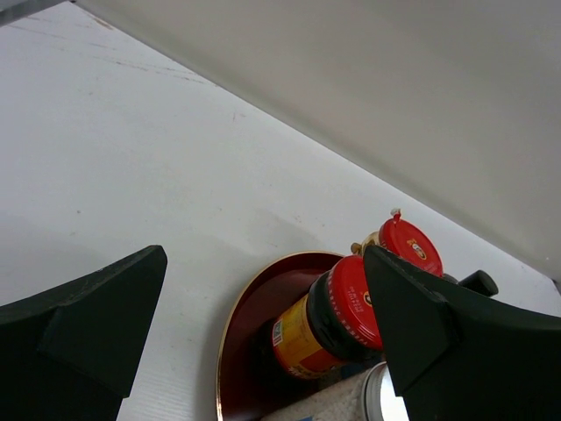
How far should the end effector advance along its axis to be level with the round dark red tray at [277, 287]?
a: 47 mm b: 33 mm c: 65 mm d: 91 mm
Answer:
d
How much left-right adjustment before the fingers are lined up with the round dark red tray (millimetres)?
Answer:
8 mm right.
